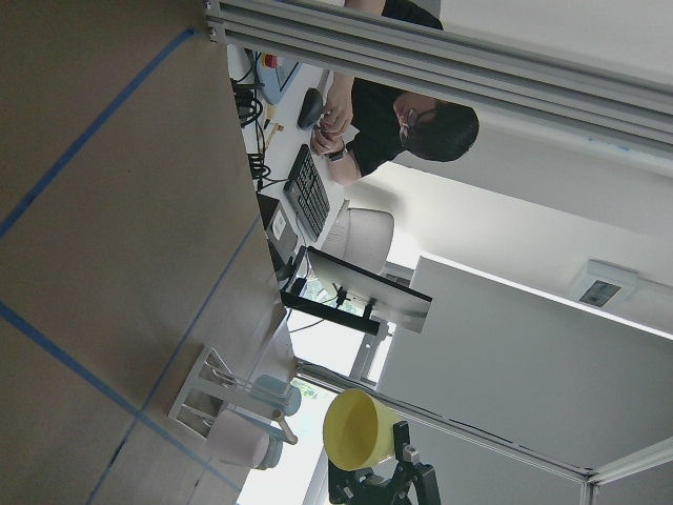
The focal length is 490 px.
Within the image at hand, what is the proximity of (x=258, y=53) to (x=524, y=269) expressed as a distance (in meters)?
2.337

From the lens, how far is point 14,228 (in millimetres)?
416

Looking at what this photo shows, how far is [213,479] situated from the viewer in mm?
1128

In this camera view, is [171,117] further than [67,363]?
Yes

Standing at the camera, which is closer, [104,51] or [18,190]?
[18,190]

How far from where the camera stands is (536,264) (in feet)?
8.915

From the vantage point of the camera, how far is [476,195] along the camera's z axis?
7.958 feet

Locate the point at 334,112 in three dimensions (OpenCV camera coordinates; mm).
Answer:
(-5, -378, 1289)

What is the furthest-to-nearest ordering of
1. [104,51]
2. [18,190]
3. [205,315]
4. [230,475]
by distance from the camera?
[230,475] → [205,315] → [104,51] → [18,190]

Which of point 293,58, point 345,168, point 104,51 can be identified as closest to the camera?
point 104,51

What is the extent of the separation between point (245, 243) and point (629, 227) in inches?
79.01

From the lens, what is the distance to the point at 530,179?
7.747 ft

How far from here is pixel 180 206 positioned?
0.651 metres

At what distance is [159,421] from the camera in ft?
2.564

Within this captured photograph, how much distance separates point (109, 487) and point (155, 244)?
367 mm

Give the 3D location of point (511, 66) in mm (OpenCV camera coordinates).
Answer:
(169, -183, 473)

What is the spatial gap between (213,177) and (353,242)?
80.83 inches

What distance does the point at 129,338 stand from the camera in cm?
63.4

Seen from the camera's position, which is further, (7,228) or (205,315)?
(205,315)

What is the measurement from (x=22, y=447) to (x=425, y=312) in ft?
2.928

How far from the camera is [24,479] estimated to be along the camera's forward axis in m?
0.525

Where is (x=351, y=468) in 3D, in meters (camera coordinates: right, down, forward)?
(0.018, 0.253, 0.581)

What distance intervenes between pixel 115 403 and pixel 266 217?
53.2cm
